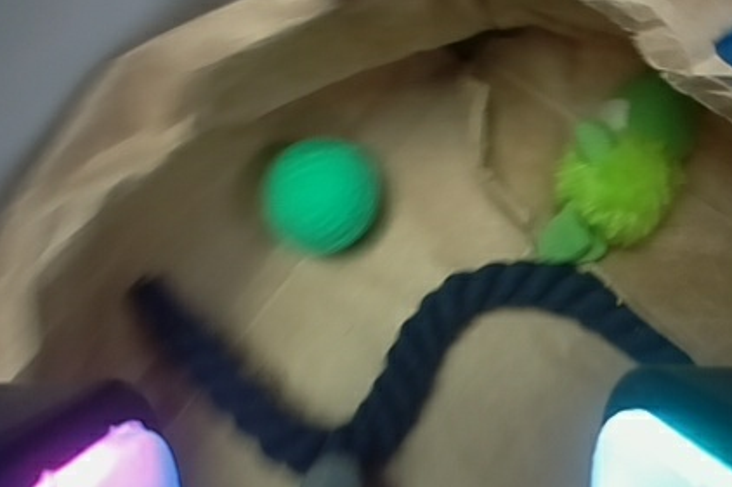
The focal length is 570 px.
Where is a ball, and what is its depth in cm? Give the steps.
Position in the image: (321, 194)
Edges: (322, 139), (322, 255)
Span in the image = 255 - 139 = 116 px
Physical span: about 4.0 cm
Depth = focal length * physical span / span in the image = 570 * 4.0 / 116 = 19.7 cm
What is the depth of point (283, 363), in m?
0.207
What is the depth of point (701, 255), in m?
0.199
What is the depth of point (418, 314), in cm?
19.5
